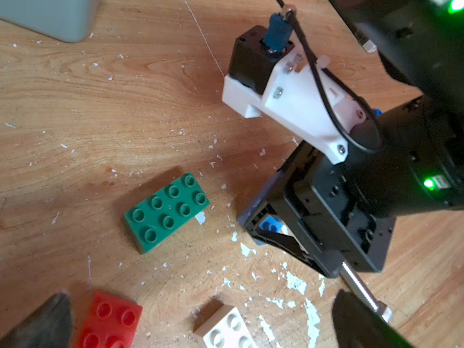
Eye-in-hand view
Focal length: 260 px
1. If the aim is to nudge the red eight-stud brick at 103,344 so it ends up further from the white four-stud brick at 226,341, should the gripper contact the red eight-stud brick at 103,344 on its left or right side from the camera's perspective?
right
2. Relative to the gripper in the camera image, which side does the red eight-stud brick at 103,344 occupy, left or right?
left
